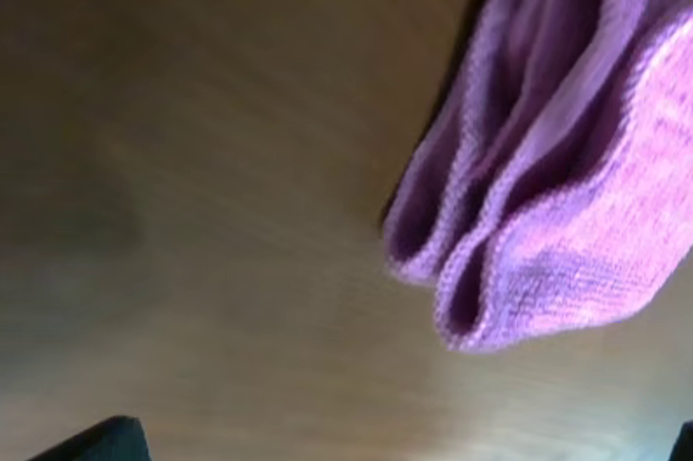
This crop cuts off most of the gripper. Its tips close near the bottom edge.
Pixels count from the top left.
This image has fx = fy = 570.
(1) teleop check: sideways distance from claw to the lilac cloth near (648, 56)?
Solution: 52 mm right
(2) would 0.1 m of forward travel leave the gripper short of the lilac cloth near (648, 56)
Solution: no
